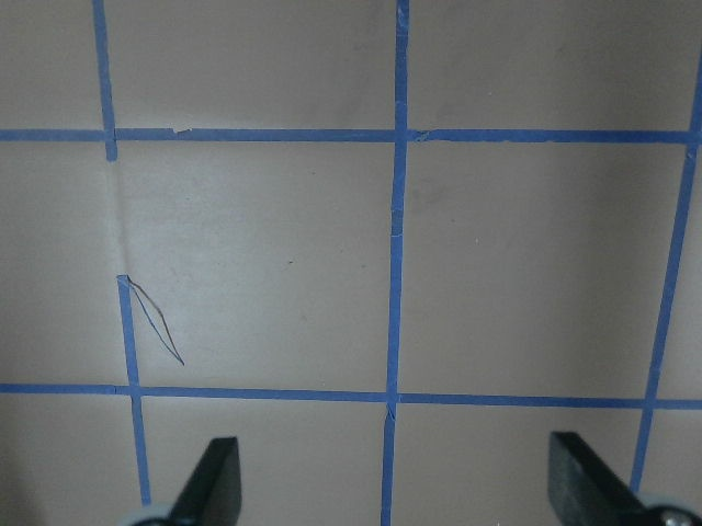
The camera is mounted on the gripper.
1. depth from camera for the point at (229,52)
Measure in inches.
The depth is 16.3 in.
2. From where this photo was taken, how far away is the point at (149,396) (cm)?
49.5 cm, roughly.
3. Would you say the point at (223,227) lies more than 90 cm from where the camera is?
nope
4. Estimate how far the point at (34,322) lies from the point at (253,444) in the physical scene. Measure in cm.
Looks like 23.8 cm.
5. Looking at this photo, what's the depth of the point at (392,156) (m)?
Depth: 0.429 m.
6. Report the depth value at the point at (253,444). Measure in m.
Looks like 0.503 m.
